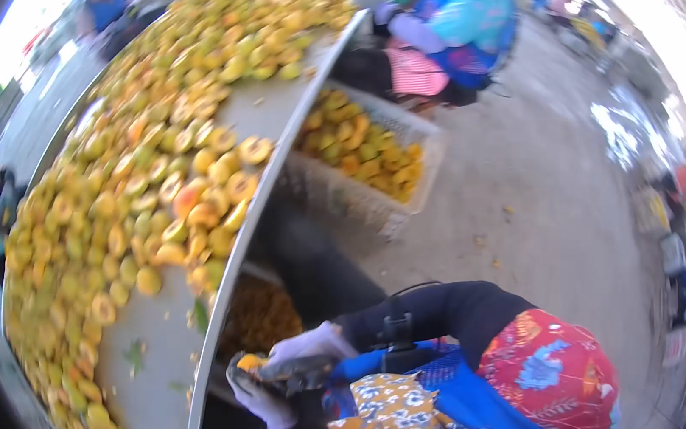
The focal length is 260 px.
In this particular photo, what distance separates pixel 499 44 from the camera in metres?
0.60

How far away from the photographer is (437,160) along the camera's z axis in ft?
2.51

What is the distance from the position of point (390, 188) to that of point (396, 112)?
11.70 inches

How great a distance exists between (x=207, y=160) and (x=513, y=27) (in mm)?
987

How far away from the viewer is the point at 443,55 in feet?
2.21

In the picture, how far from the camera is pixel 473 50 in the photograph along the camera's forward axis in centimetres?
63.3

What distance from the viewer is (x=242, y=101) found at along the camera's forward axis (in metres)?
0.62

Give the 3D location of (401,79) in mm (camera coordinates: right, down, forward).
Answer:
(187, -441, 751)

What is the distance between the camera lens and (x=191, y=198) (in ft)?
1.50

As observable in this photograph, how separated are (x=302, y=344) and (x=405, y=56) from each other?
33.04 inches

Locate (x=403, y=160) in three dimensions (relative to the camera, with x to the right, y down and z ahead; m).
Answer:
(0.217, -0.195, 0.908)

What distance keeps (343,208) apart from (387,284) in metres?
0.30

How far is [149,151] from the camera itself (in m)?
0.49

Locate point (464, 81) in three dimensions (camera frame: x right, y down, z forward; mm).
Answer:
(439, -482, 778)

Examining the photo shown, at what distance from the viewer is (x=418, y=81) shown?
74.2cm

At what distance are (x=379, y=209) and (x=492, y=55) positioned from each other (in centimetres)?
67.0

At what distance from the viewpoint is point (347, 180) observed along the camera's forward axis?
0.74 meters

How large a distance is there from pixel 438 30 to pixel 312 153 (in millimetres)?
554
